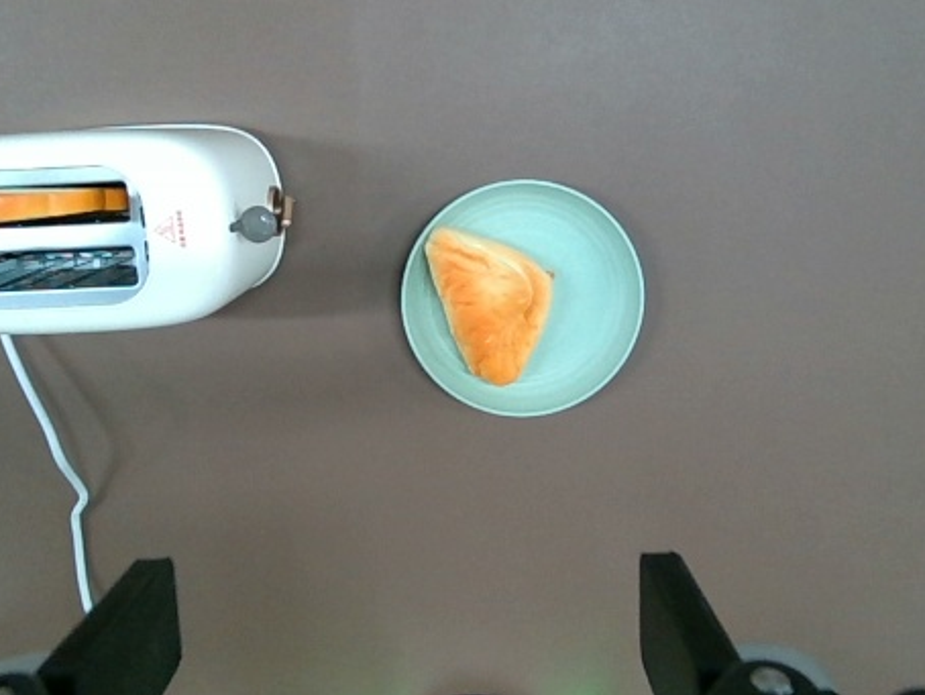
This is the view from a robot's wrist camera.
Q1. Tell me the width of the triangular pastry in the real world. Use centimetres. Digits only.
A1. 9.8

Q2. In this image, is the green plate narrower than 36 centimetres?
A2. yes

Q3. Where along the depth axis is the toaster, counting from the camera? Use centimetres. Digits only.
A3. 50.0

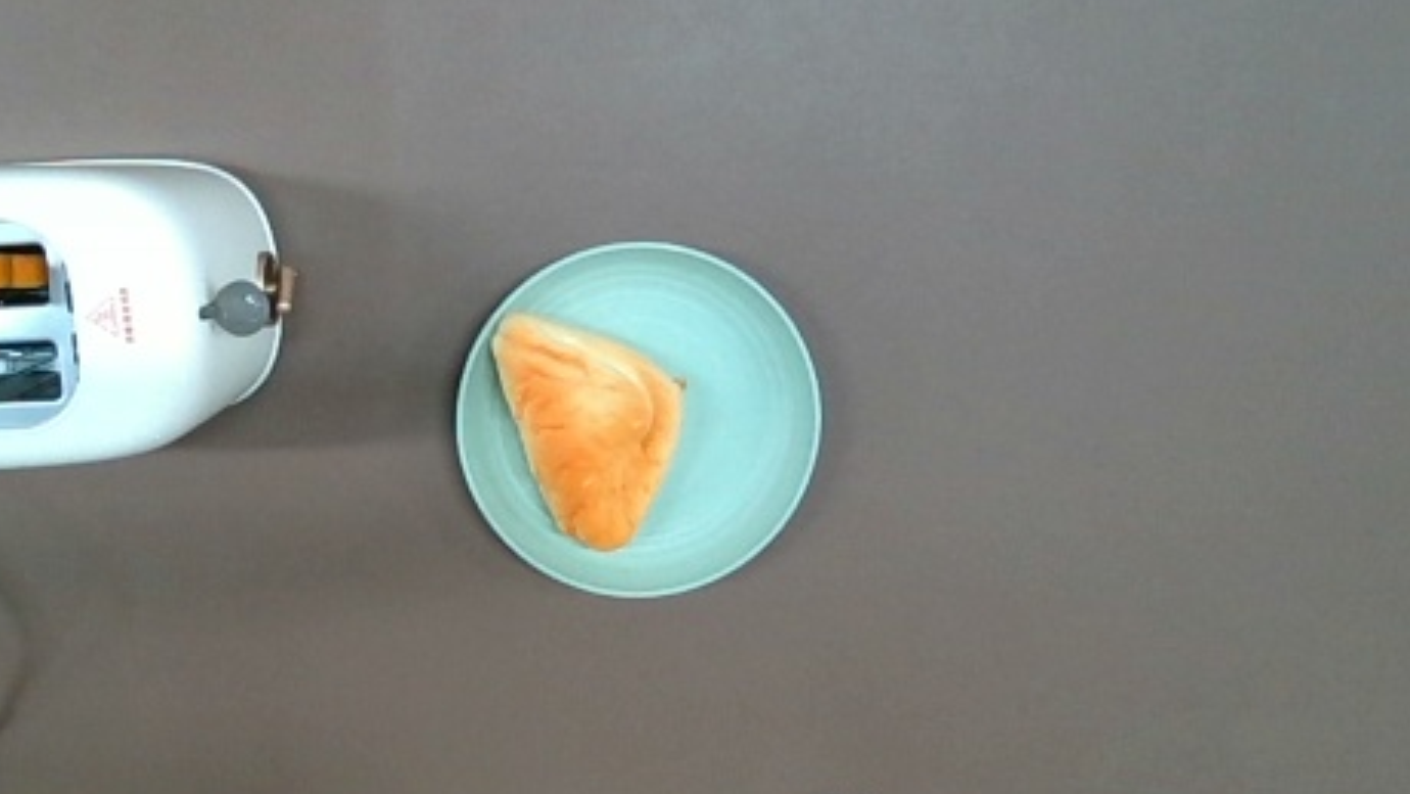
Q4. Where along the depth axis is the green plate, counting from the camera? Use centimetres. Digits only.
A4. 64.9

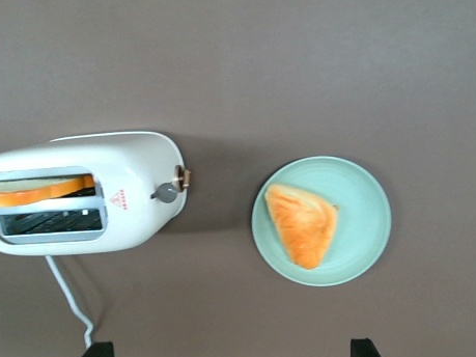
Q5. Where along the depth axis is the bread slice located at (304, 218), counting from the camera? Use centimetres. Digits only.
A5. 55.5

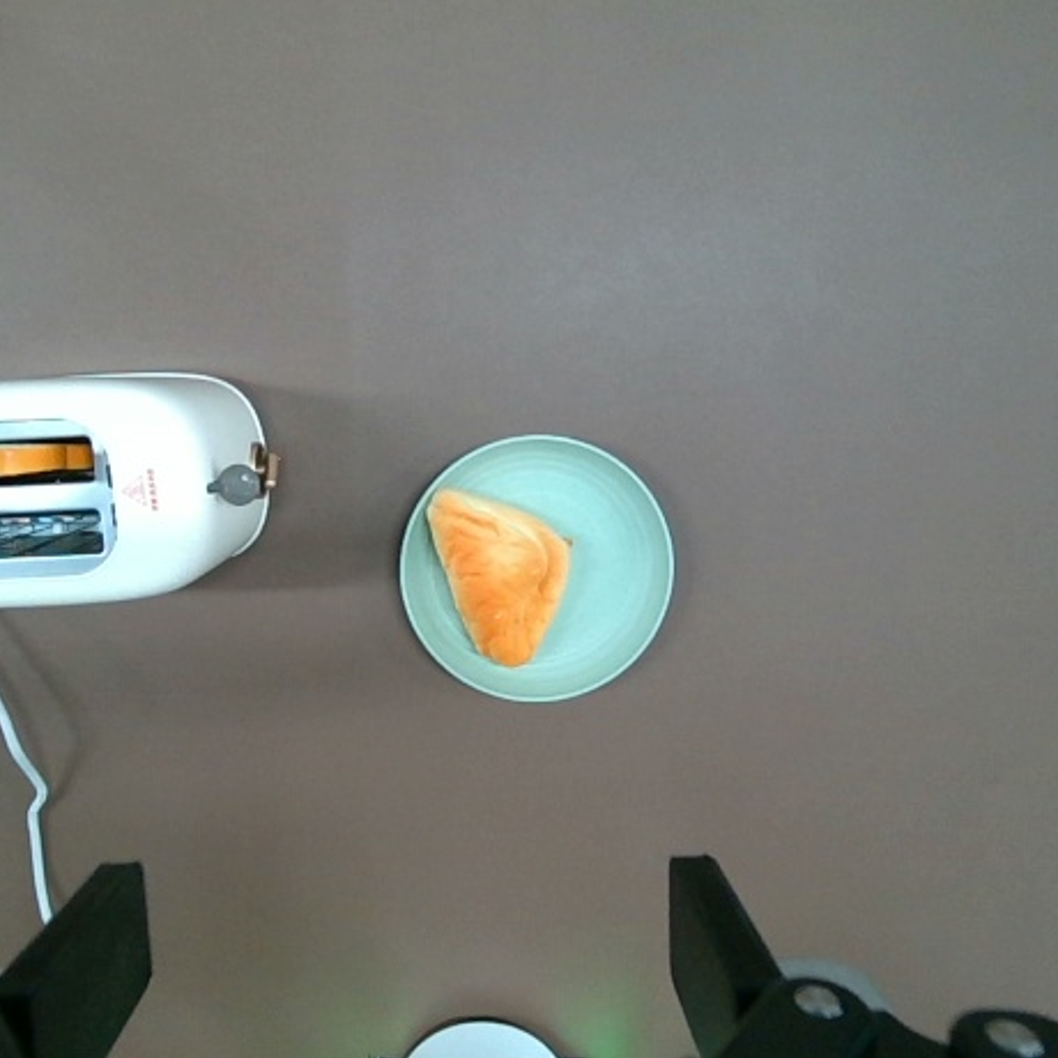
Q6. Where along the depth axis is the triangular pastry located at (504, 562), counting from the camera? Use centimetres. Digits only.
A6. 61.8

